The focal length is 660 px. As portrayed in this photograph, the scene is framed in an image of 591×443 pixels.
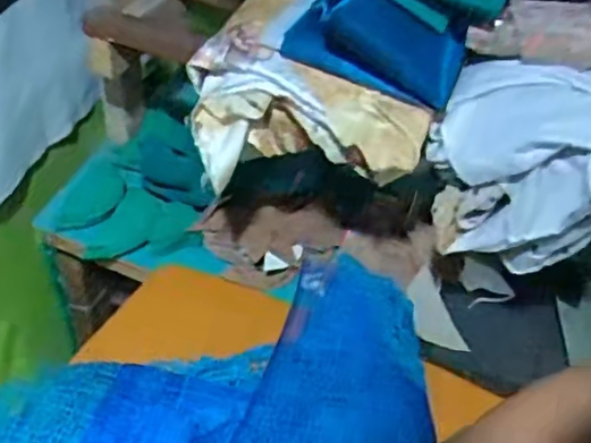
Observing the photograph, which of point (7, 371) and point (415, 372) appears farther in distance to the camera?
point (7, 371)

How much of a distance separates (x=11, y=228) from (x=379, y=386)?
71.1cm

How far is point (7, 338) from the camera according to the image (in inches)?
40.30

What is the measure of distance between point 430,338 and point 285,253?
0.719ft

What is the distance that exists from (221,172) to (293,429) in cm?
26.4

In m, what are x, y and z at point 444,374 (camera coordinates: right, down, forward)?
(0.148, 0.153, 0.665)

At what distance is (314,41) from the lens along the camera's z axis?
2.046 feet

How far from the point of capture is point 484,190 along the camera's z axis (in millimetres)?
631

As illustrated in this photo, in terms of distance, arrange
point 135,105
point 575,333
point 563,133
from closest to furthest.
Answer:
point 563,133 → point 575,333 → point 135,105

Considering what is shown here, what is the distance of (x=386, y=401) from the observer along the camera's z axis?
0.54 metres

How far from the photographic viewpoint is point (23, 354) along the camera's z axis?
1.04 metres

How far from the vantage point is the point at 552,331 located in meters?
0.83

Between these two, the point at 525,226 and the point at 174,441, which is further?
the point at 525,226

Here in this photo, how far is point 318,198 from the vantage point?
0.91 metres

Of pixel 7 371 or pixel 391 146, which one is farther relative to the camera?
pixel 7 371

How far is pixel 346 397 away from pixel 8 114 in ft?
2.00

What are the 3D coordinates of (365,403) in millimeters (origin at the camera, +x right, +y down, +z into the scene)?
(56, 147, 534)

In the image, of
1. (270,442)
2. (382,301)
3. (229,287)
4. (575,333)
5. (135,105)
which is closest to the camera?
(270,442)

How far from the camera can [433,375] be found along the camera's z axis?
66.2cm

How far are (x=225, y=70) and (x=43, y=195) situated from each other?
1.709 ft

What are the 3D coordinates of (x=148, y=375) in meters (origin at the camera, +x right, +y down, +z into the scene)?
(-0.133, 0.139, 0.589)

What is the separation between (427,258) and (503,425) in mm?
453

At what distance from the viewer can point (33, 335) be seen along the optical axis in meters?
1.06
